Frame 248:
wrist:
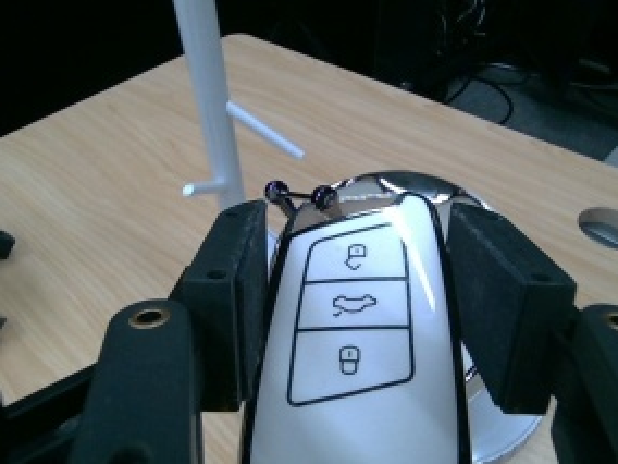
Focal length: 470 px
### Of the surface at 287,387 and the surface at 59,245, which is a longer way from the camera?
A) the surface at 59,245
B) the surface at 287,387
A

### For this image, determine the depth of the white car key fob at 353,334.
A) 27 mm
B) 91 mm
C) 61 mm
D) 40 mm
B

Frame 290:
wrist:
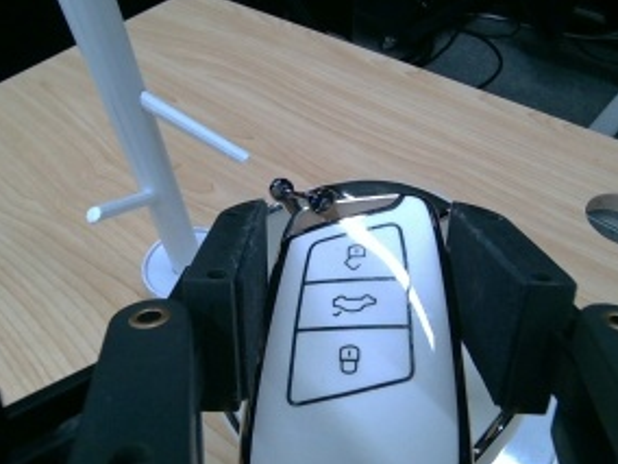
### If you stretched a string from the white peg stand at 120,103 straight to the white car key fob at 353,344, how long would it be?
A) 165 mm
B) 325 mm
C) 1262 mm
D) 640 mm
A

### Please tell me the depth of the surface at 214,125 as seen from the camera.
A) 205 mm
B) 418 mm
B

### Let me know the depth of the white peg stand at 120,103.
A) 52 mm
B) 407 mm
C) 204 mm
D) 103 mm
C

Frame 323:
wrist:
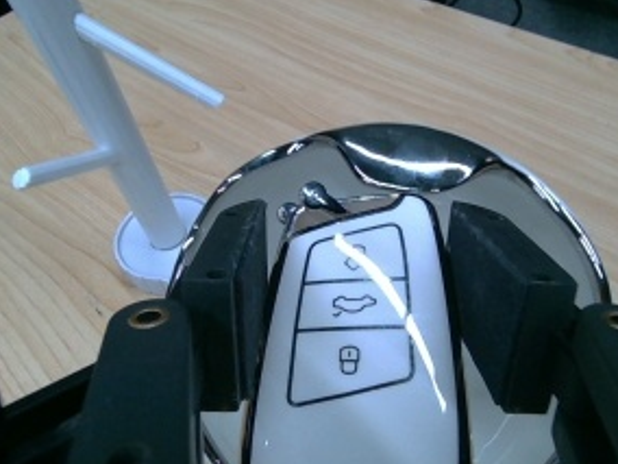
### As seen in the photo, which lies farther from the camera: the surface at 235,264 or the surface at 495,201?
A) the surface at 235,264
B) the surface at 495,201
B

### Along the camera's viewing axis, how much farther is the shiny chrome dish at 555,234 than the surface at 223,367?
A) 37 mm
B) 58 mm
B

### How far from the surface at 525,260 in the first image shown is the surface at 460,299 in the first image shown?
20 mm

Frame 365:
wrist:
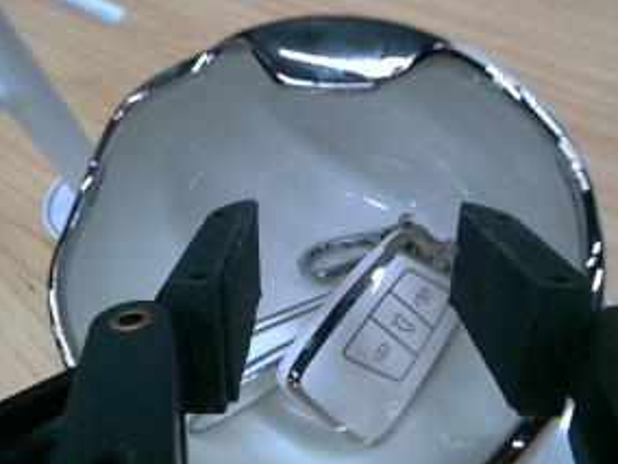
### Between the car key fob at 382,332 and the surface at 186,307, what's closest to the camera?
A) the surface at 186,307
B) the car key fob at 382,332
A

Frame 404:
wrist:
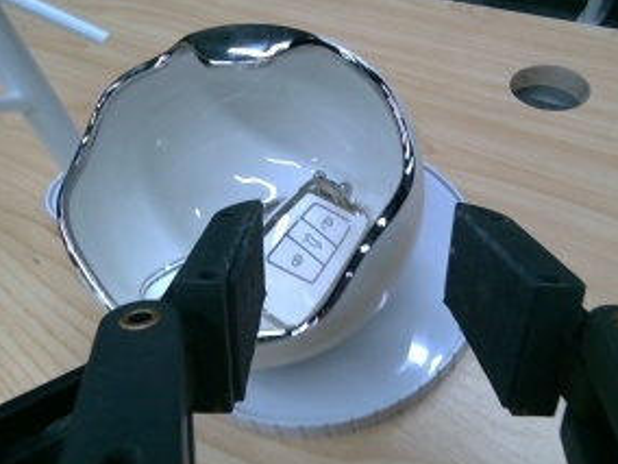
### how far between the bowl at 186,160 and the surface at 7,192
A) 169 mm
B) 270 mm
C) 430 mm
A

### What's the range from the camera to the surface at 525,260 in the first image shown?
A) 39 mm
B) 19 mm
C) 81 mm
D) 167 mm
C

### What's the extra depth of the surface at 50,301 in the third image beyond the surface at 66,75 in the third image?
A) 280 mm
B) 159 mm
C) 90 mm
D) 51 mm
C

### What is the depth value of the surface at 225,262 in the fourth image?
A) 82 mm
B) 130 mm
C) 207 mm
A

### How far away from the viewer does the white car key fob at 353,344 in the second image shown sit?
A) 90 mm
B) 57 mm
A

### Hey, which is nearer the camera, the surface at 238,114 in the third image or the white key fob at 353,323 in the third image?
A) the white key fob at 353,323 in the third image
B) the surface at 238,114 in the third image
A

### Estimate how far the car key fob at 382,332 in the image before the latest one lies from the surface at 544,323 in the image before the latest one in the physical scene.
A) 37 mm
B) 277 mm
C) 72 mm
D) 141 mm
C

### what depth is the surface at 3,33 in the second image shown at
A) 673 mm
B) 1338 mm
A

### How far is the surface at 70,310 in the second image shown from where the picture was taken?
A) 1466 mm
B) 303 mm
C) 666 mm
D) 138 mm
B

